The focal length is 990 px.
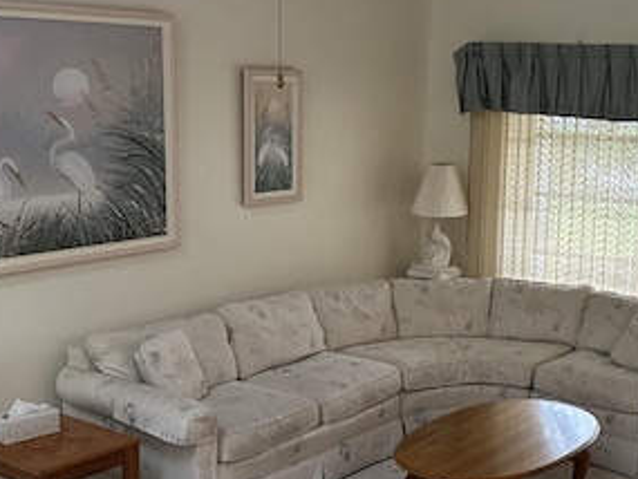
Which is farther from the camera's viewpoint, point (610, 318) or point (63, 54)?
point (610, 318)

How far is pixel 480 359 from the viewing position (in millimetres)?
5272

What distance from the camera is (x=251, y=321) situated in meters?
5.09

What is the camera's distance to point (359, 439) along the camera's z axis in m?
4.85

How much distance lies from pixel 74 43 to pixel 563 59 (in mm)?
2728

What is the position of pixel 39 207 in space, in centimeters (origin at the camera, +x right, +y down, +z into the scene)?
(-121, -14, 451)

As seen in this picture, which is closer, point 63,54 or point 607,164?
point 63,54

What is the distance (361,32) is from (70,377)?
2.69 meters

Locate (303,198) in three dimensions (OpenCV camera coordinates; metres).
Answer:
(-0.08, -0.24, 5.76)

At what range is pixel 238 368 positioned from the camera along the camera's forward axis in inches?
194

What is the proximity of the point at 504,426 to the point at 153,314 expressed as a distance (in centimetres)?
186

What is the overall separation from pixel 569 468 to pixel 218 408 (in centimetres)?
179

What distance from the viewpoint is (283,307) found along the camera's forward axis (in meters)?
5.29

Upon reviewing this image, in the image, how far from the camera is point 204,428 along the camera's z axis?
13.2 feet

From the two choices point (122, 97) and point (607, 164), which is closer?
point (122, 97)

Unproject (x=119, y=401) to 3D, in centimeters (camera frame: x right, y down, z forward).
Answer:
(-82, 68, 426)

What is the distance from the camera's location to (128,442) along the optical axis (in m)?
4.04

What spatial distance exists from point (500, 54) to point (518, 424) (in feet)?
8.21

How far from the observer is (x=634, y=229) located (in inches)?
220

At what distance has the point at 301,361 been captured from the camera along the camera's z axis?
17.1ft

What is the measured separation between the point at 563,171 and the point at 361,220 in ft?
4.20
